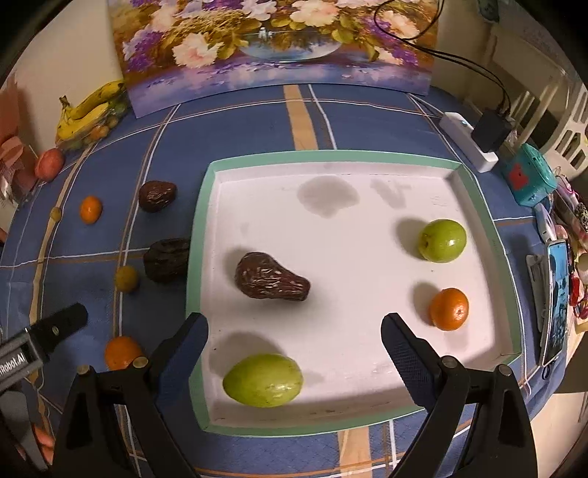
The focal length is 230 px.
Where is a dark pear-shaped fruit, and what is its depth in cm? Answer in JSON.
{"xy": [270, 281], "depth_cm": 15.1}
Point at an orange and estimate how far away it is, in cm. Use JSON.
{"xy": [448, 309], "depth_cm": 14.0}
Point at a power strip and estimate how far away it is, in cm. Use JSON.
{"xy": [469, 142], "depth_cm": 23.7}
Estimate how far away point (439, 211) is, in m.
0.21
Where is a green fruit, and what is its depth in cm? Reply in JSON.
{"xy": [263, 381], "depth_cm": 11.8}
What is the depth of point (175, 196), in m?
0.21
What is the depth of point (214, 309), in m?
0.17
